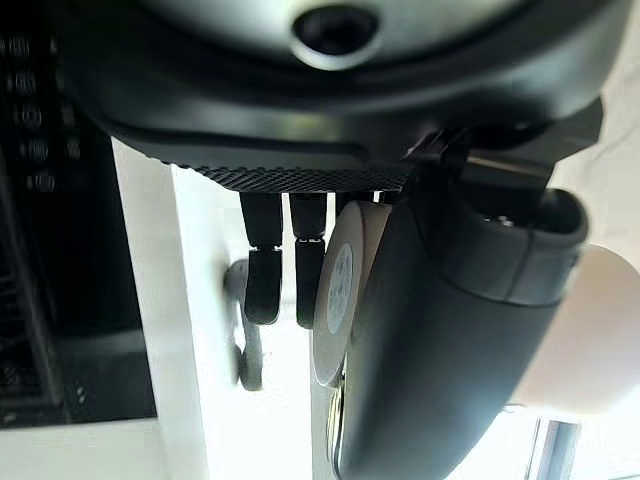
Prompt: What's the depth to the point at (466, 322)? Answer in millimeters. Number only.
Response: 56

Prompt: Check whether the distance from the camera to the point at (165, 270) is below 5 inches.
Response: No

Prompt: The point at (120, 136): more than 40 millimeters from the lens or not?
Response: Yes

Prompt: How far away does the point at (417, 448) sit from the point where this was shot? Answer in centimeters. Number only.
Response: 6.8

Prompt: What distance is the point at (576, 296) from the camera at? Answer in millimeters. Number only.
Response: 114

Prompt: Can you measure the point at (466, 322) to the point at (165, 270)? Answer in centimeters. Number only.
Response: 26.5

